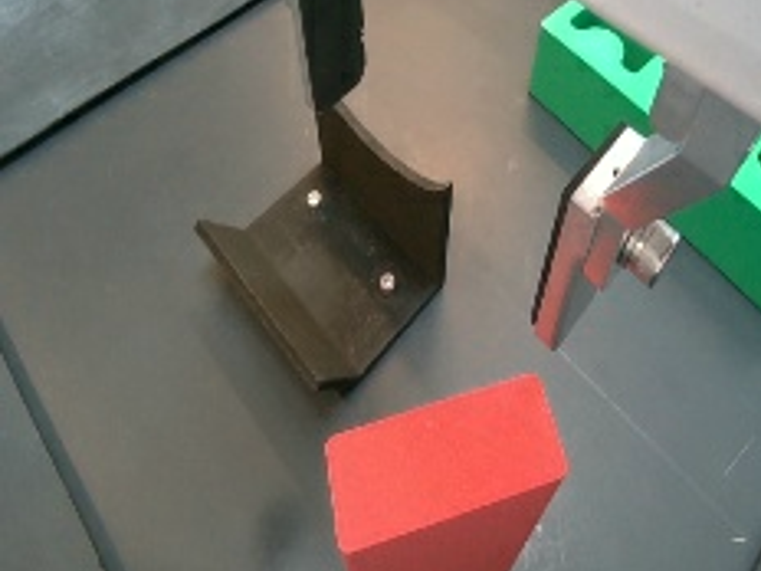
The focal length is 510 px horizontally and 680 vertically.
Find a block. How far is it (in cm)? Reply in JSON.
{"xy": [444, 500], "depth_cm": 13.4}
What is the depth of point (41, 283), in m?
0.344
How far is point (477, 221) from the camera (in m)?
0.369
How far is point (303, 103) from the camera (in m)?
0.422
